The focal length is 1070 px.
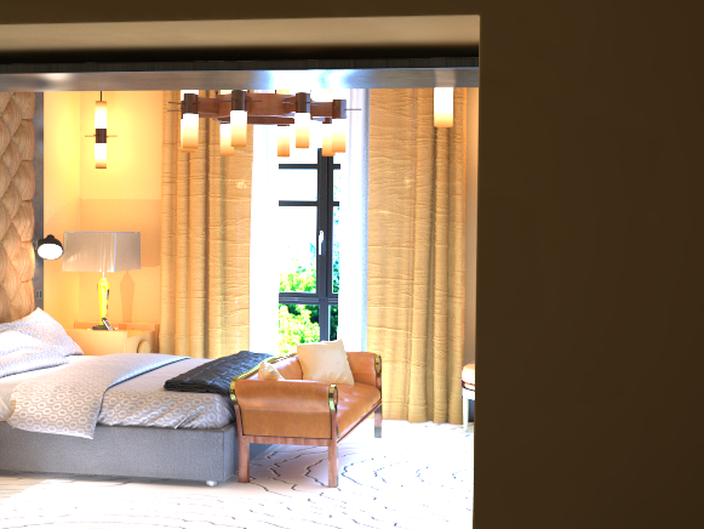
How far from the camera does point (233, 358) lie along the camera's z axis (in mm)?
7200

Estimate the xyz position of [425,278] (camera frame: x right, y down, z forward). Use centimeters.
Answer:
(56, 11, 812)

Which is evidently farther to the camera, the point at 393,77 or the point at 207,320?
the point at 207,320

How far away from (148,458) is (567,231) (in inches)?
141

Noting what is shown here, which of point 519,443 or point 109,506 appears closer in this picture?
point 519,443

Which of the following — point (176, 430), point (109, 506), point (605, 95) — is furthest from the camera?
point (176, 430)

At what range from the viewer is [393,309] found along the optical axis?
8.26 metres

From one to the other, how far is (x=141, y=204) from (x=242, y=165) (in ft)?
3.19

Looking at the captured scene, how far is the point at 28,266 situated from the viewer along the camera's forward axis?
7886 mm

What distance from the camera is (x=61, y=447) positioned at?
6.31 m

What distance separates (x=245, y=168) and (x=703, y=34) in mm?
5491

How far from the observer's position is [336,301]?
874 centimetres

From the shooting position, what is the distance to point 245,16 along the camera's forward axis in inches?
141

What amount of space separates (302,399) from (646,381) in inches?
120

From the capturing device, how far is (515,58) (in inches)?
134

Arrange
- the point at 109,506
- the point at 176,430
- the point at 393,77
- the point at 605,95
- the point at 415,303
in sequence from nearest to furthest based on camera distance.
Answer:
the point at 605,95 < the point at 393,77 < the point at 109,506 < the point at 176,430 < the point at 415,303

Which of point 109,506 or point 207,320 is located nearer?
point 109,506

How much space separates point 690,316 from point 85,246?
572 cm

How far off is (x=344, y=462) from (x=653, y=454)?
3.64 meters

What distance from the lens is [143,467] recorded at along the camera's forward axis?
622cm

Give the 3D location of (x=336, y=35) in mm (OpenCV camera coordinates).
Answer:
(-56, -822, 3862)

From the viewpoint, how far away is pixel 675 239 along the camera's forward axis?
333cm

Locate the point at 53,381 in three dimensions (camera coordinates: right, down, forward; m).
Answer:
(-1.77, 0.70, 6.48)
